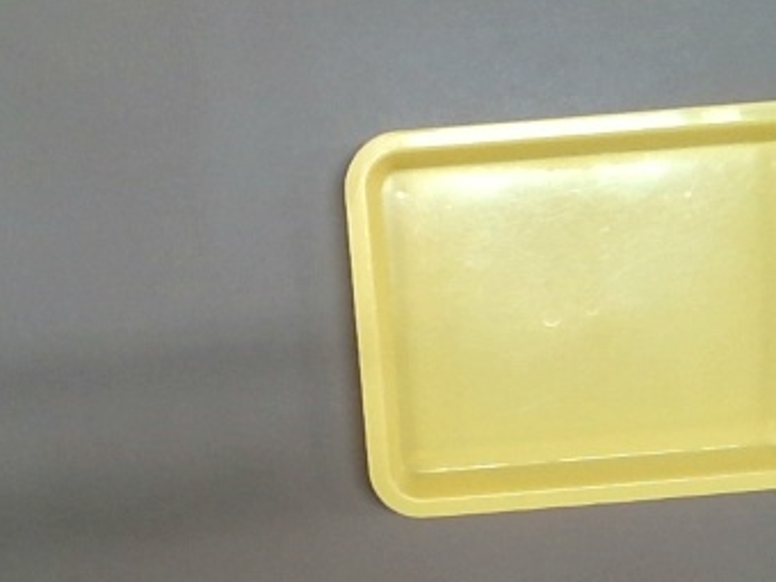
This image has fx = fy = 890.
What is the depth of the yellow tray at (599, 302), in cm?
60.6
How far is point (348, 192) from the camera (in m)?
0.582
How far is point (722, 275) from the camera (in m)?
0.612
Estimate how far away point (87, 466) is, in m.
0.641
